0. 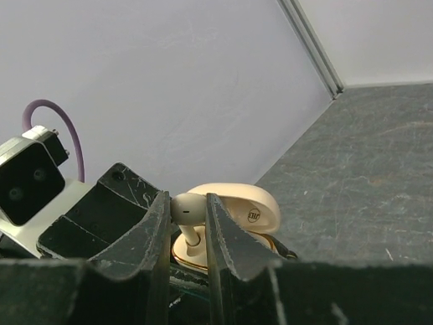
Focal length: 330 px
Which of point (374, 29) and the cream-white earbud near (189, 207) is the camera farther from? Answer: point (374, 29)
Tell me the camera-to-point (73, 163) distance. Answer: 25.5 inches
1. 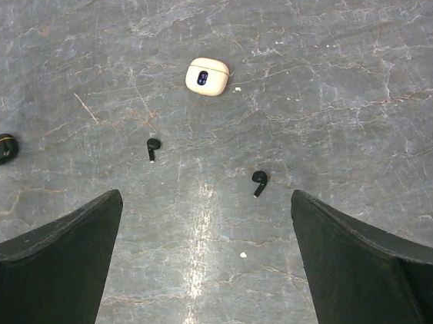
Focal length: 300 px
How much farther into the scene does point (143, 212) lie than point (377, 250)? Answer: 12.6 inches
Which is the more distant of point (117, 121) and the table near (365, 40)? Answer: point (117, 121)
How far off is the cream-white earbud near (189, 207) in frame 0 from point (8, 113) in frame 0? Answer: 23.5 inches
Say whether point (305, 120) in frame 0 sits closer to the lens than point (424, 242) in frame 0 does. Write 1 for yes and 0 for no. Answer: 0
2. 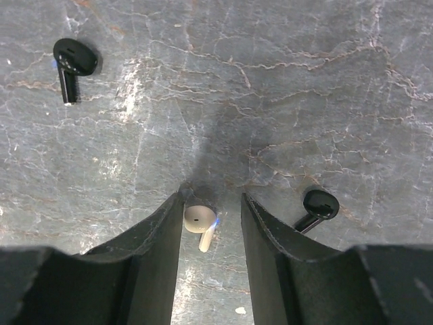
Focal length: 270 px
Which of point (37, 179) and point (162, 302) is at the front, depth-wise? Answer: point (162, 302)
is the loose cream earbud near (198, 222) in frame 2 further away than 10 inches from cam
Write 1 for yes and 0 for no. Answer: 0
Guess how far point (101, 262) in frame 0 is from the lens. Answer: 2.9 inches
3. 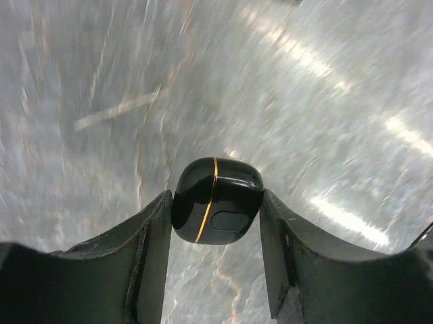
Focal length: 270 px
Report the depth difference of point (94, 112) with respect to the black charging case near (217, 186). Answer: 2.3 inches
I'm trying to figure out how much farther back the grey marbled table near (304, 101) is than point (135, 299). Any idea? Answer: 4.9 inches
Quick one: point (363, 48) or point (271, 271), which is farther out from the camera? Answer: point (363, 48)
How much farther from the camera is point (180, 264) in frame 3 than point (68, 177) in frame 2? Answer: 3.6 inches
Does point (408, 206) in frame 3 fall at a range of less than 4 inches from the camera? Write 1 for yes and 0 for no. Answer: 0
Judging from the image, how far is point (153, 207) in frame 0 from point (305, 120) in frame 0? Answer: 32.5 inches
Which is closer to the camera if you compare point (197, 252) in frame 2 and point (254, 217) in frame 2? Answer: point (254, 217) in frame 2
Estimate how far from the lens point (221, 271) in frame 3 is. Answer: 9.9 inches
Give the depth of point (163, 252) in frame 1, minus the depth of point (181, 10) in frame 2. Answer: 10.3 inches
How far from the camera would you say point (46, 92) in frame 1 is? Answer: 18.4 inches
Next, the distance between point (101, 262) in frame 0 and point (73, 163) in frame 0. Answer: 24.9 inches
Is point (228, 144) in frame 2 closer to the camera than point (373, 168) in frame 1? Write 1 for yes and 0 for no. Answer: 1
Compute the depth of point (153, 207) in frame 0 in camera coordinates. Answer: 5.0 inches
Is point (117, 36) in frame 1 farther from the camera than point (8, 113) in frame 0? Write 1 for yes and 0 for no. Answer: 0
